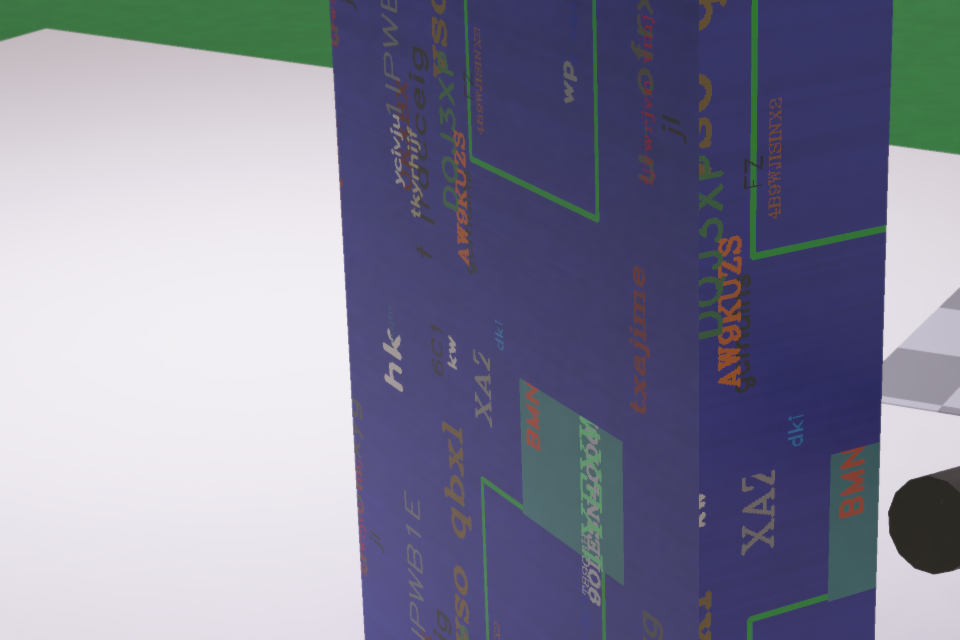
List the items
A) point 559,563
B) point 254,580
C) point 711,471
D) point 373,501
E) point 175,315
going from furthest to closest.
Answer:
point 175,315, point 254,580, point 373,501, point 559,563, point 711,471

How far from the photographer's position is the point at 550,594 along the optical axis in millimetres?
611

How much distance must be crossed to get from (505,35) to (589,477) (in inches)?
4.42

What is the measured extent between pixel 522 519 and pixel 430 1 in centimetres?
14.0

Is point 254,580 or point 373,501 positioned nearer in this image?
point 373,501

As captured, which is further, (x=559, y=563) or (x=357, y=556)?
(x=357, y=556)

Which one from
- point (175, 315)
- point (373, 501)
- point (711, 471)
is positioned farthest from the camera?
point (175, 315)

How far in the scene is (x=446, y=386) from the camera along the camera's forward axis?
0.644 meters

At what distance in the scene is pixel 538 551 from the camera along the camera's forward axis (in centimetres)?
61.3

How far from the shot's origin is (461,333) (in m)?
0.629

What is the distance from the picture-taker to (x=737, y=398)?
0.530 m

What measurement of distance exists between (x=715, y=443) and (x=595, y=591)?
74mm

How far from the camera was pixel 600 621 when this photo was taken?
0.589 m

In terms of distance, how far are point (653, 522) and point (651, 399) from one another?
32mm

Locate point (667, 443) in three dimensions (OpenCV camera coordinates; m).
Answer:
(0.044, 0.029, 0.541)

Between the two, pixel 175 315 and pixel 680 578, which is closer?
pixel 680 578

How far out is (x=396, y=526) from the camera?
2.279 ft

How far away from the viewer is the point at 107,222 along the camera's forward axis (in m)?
1.196

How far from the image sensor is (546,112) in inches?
22.16

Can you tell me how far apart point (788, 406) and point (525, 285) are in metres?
0.085

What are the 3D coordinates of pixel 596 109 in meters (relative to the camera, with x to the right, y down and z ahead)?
(0.027, -0.049, 0.541)

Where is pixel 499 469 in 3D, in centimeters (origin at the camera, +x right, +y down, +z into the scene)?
(0.5, 4.0, 62.4)

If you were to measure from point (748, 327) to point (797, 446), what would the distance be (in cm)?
3.6
